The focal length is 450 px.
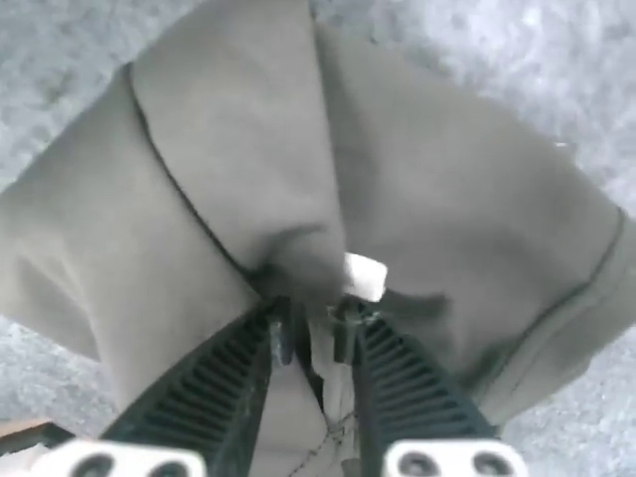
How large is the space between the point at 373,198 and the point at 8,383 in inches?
6.50

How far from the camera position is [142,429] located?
0.079 meters

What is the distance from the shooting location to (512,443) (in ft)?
0.663

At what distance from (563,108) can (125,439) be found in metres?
0.156

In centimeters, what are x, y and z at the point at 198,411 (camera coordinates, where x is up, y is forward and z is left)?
(-3.3, 8.7, 2.5)

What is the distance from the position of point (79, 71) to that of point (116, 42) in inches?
0.59

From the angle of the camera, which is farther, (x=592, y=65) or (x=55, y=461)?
(x=592, y=65)

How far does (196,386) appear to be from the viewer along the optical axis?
0.092 meters

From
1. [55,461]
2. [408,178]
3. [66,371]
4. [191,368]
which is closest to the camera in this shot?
[55,461]

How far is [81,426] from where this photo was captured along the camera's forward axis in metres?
0.189

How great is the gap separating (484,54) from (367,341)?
0.324 feet

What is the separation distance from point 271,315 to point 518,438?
0.481ft

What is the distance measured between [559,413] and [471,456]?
0.498 ft

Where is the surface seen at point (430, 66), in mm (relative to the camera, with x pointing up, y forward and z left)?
(55, 143, -33)

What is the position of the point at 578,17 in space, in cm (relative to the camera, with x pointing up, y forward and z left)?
(6.9, 14.0, -7.9)

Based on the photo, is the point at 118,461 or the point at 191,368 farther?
the point at 191,368

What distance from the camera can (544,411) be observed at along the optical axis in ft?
0.641

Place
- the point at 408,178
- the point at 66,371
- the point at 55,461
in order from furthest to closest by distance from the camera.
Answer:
1. the point at 66,371
2. the point at 408,178
3. the point at 55,461

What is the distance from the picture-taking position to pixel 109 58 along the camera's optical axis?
0.138 m

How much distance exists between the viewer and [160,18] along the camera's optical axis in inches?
5.30

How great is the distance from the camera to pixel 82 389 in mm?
182

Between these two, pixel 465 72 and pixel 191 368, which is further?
pixel 465 72

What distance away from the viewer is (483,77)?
0.476ft
